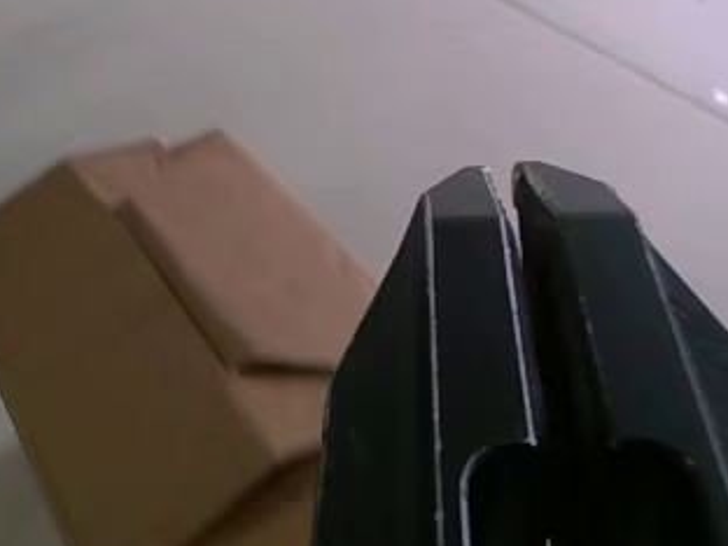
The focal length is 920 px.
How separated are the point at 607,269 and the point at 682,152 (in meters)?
0.240

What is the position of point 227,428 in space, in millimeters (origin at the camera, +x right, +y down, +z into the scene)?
(-22, 25, 157)

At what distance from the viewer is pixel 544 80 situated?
32.9 centimetres

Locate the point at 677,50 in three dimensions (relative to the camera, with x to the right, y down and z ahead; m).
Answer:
(0.120, -0.084, 0.332)

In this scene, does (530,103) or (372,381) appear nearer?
(372,381)

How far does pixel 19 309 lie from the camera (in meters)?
0.188

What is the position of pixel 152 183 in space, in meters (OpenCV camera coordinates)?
(-0.045, -0.020, 0.201)

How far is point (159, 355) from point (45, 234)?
4.5 cm

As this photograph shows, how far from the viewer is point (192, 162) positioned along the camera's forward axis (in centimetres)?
20.9

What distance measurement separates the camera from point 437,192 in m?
0.083

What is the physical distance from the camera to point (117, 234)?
0.619 feet

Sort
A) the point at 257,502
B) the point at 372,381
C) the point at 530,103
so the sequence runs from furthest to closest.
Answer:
the point at 530,103, the point at 257,502, the point at 372,381

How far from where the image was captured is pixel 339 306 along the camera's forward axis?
0.575 ft

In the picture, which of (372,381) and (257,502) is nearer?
(372,381)

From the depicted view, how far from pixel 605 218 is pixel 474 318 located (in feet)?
0.057

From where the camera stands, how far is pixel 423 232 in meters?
0.077

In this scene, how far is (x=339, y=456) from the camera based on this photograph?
0.064 m

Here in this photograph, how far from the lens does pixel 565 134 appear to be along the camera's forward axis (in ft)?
1.009

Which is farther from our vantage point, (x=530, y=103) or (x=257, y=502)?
(x=530, y=103)

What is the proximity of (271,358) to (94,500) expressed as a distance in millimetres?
36

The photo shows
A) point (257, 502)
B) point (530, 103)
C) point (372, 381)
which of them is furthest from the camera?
point (530, 103)
